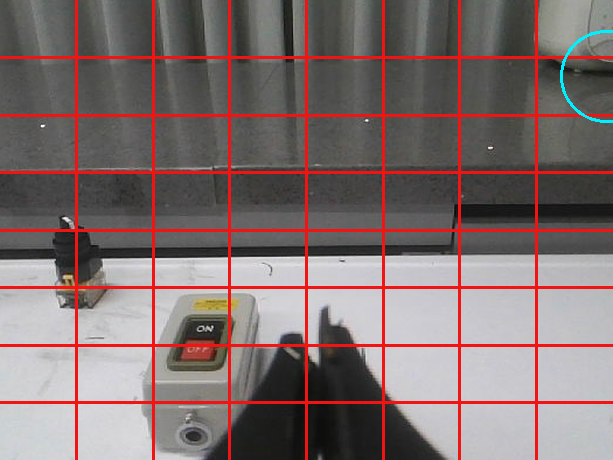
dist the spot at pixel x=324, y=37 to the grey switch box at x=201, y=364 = 884 millimeters
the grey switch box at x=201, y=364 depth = 328 millimeters
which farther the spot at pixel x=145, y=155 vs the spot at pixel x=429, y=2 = the spot at pixel x=429, y=2
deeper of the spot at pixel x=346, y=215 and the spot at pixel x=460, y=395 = the spot at pixel x=346, y=215
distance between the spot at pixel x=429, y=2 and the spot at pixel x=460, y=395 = 842 millimeters
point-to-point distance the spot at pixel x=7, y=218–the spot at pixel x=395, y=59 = 788 millimeters
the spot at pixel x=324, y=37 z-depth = 1088 millimeters
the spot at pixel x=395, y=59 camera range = 1113 millimeters
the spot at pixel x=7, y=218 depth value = 558 millimeters
